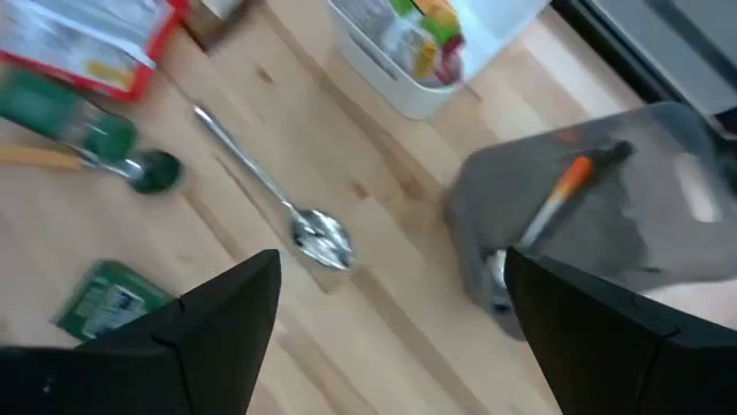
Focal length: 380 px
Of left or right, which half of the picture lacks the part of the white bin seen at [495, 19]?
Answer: Left
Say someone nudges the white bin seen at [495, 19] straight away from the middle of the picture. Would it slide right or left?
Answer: Right
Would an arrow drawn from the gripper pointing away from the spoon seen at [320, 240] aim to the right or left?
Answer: Right
